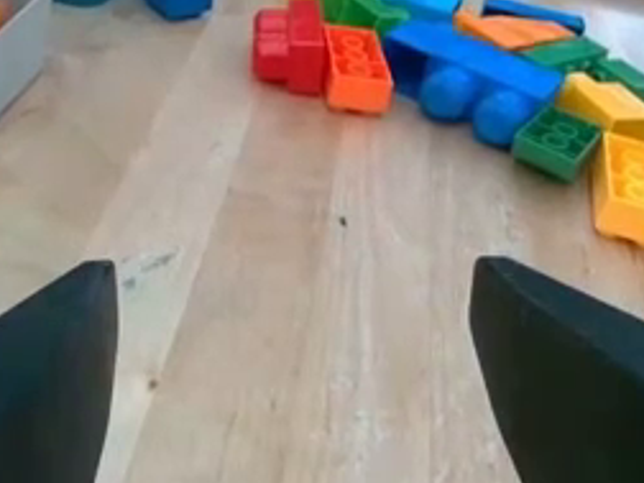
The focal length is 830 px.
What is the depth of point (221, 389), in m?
0.289
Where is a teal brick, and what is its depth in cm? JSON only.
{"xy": [555, 141], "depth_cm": 42.1}
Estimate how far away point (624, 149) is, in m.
0.412
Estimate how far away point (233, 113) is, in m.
0.444
